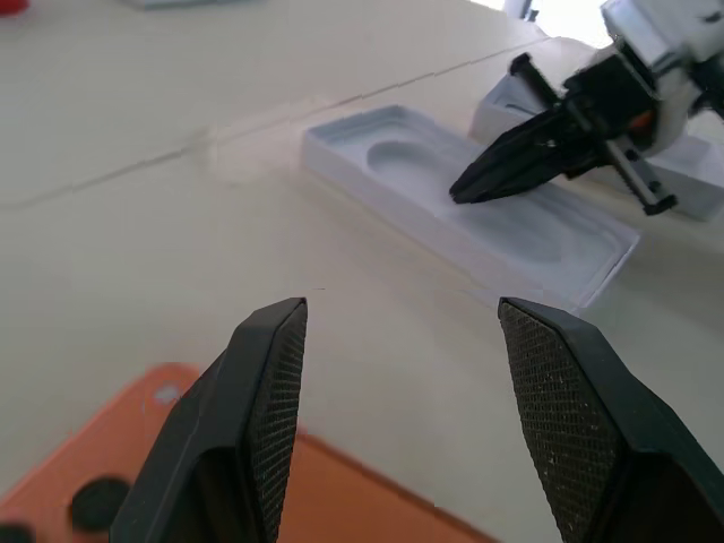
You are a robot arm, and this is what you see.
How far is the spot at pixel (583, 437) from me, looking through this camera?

0.066 m

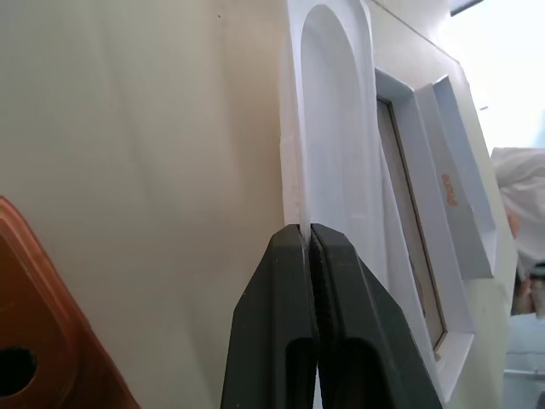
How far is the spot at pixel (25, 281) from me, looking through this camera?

0.071 m

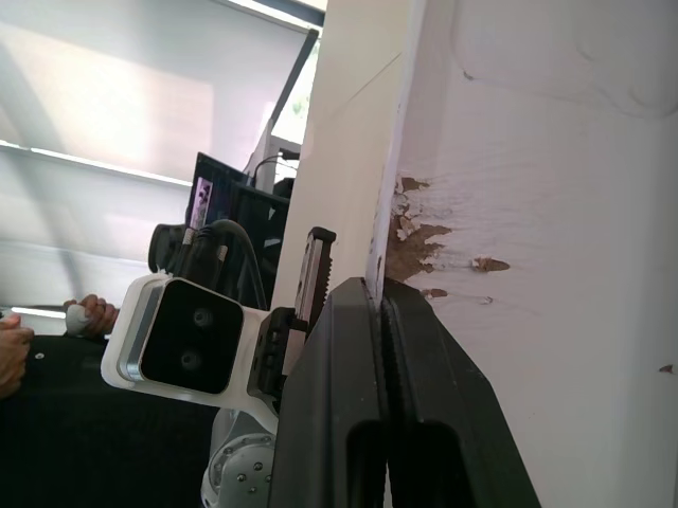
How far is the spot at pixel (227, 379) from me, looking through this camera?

0.175 m

